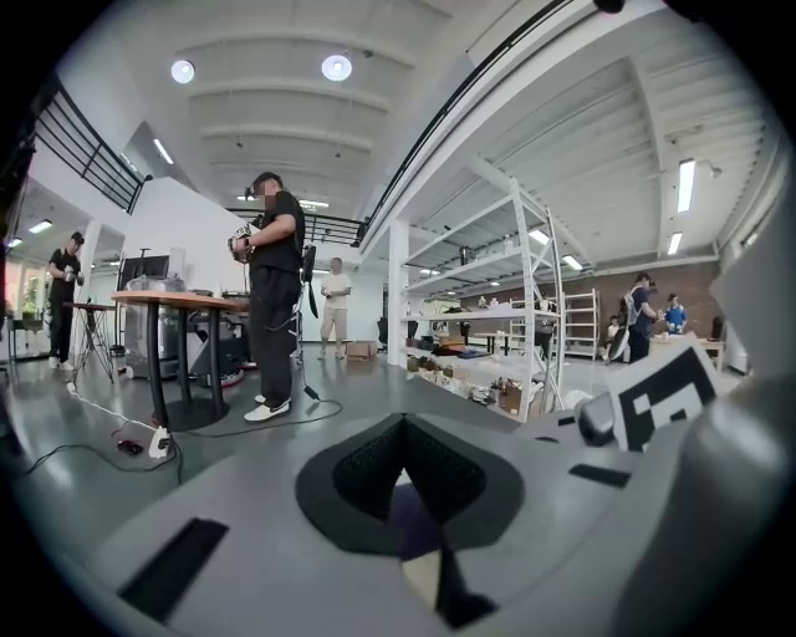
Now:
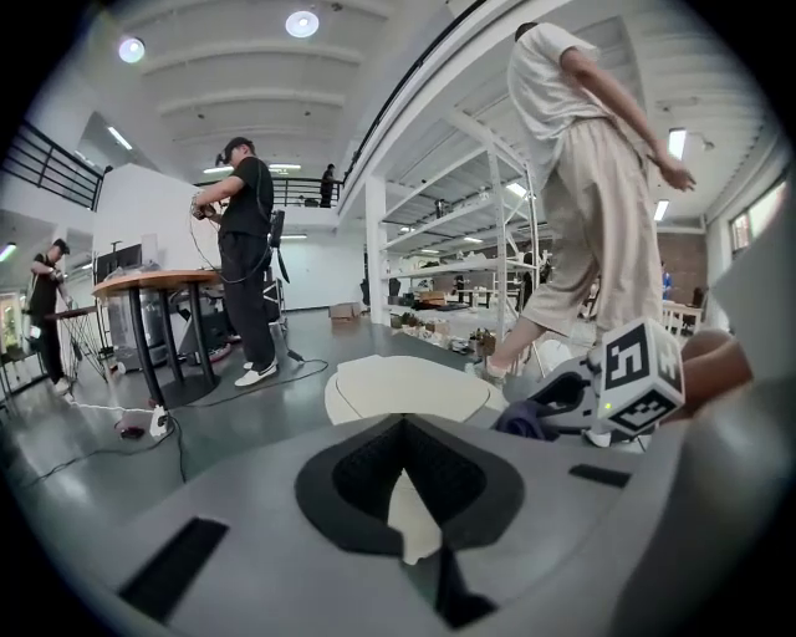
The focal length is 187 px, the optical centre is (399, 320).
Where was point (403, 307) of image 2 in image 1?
[422, 351]
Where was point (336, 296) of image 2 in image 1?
[353, 333]
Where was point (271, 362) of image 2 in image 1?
[285, 400]
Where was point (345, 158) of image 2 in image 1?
[371, 200]
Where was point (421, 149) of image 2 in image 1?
[444, 196]
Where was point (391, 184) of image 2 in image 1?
[414, 228]
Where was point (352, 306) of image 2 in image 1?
[369, 345]
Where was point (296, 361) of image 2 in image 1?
[311, 399]
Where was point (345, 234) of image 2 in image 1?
[366, 273]
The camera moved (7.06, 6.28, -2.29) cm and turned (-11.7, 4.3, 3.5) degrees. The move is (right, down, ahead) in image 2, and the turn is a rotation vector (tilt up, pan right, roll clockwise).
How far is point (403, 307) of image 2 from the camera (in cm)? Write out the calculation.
Same point in image 1: (422, 351)
Lens distortion: small
Without the rotation = (422, 351) rotated by (11.7, -4.3, -3.5) degrees = (408, 311)
Shift in x = 408 − 403 = 5 px, too small to triangulate
Estimated depth ≈ 232.0 cm
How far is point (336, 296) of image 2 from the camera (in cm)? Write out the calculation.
Same point in image 1: (353, 333)
Lens distortion: small
Without the rotation = (353, 333) rotated by (11.7, -4.3, -3.5) degrees = (337, 298)
Shift in y = 298 − 296 = 2 px, too small to triangulate
Estimated depth ≈ 570.7 cm
